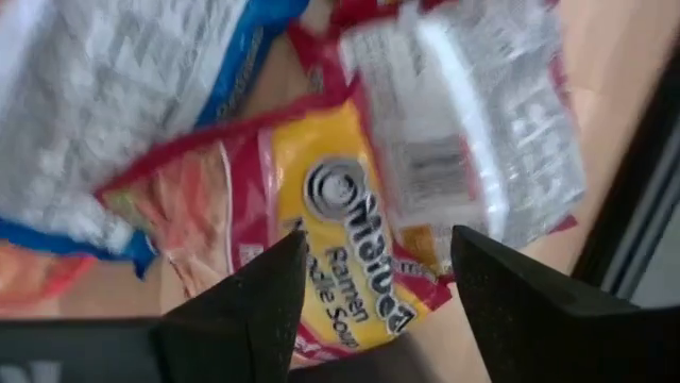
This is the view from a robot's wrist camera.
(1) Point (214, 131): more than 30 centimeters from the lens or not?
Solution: no
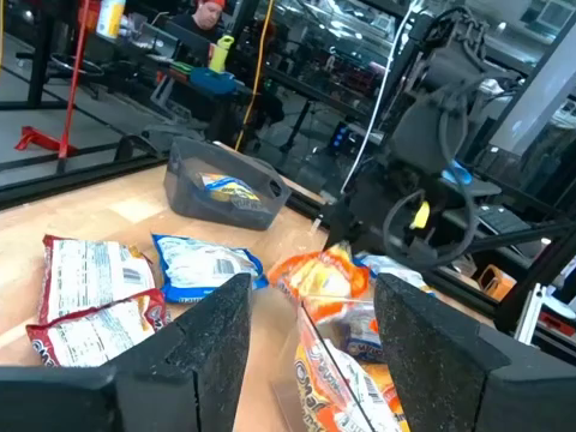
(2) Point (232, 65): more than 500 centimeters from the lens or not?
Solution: no
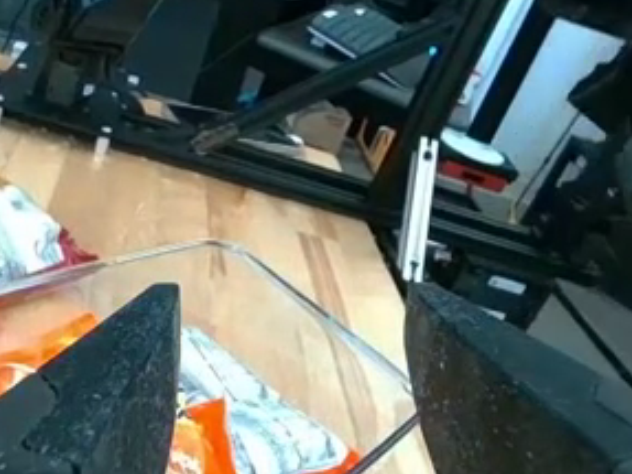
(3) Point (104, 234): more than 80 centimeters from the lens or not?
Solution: no
